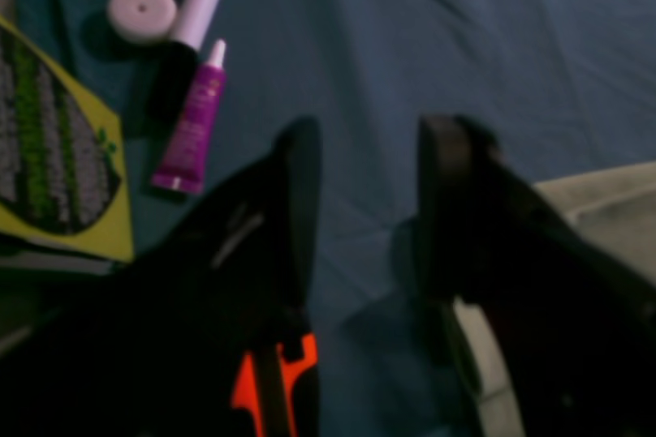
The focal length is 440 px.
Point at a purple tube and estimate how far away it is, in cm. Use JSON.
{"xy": [182, 169], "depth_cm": 22.6}
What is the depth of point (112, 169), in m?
0.216
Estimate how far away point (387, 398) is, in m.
0.223
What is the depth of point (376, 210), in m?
0.245
